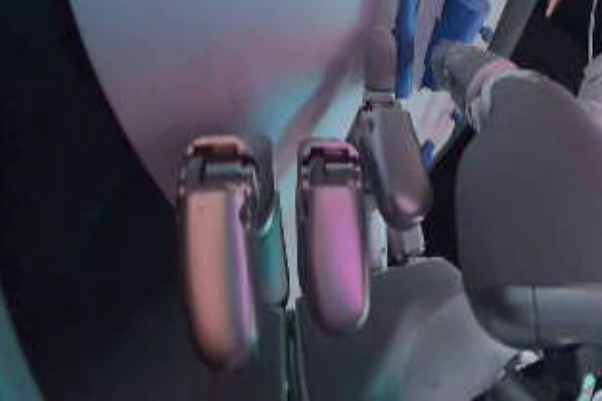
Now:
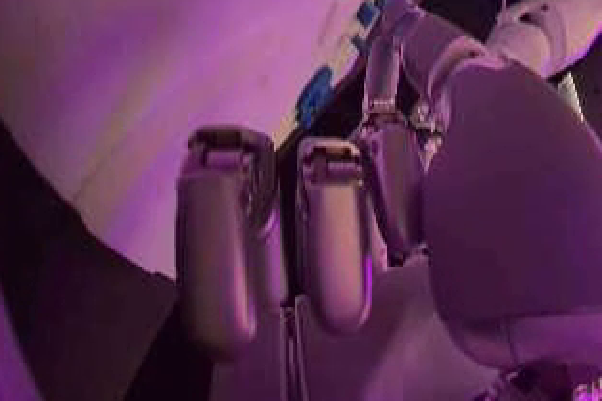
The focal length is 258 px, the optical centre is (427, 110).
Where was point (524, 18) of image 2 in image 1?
out of view
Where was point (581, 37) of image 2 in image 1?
out of view
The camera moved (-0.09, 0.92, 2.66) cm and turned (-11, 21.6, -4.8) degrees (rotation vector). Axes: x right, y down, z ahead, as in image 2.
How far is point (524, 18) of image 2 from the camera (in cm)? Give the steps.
Match in image 1: out of view, so can't triangulate
Estimated depth: about 36.5 cm
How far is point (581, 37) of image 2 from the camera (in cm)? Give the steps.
Match in image 1: out of view, so can't triangulate
Estimated depth: about 37.7 cm
